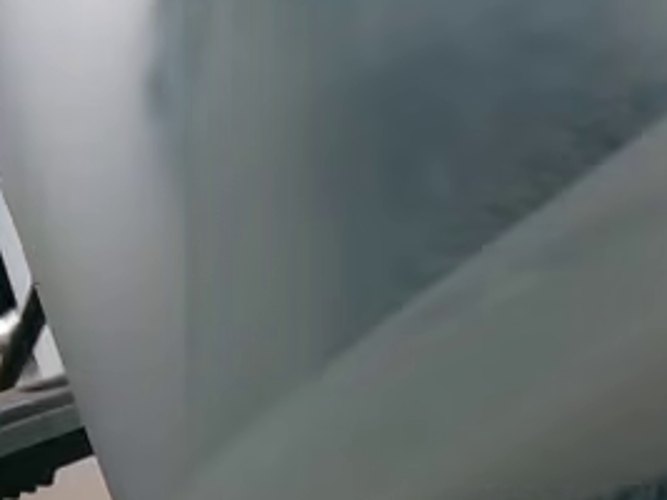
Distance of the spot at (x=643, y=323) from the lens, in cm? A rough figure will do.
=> 6 cm.
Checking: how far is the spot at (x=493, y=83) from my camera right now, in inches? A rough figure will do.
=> Close to 3 in.
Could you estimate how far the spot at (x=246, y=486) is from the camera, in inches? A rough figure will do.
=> The spot at (x=246, y=486) sits about 3 in away.
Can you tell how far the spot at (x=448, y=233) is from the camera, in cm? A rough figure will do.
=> 8 cm or so.
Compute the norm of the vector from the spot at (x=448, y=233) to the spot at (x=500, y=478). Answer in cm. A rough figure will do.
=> Approximately 2 cm.
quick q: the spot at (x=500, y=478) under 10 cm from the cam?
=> Yes
